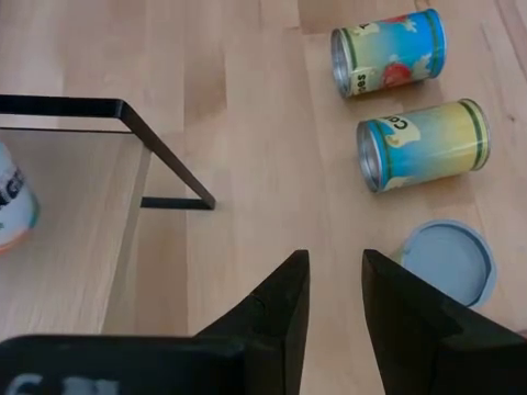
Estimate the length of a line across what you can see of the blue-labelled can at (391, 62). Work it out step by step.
Actual span: about 6.2 cm
Edge pixels: (382, 21), (396, 85)
Span in pixels = sqrt((396 - 382)^2 + (85 - 21)^2) = 66 px
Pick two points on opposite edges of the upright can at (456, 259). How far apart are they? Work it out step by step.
Actual span: about 6.3 cm
Edge pixels: (413, 232), (495, 284)
Span in pixels = sqrt((495 - 413)^2 + (284 - 232)^2) = 97 px
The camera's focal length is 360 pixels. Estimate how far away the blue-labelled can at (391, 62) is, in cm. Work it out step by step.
Depth = focal length * actual span / span in pixels = 360 * 6.2 / 66 = 33.8 cm
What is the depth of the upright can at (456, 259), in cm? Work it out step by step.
Depth = focal length * actual span / span in pixels = 360 * 6.3 / 97 = 23.4 cm
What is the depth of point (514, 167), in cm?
35.5
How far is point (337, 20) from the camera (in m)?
0.428
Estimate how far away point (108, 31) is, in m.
0.437
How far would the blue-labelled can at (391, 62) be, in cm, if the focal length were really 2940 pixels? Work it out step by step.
Depth = focal length * actual span / span in pixels = 2940 * 6.2 / 66 = 276.2 cm
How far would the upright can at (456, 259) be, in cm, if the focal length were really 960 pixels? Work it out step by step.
Depth = focal length * actual span / span in pixels = 960 * 6.3 / 97 = 62.4 cm
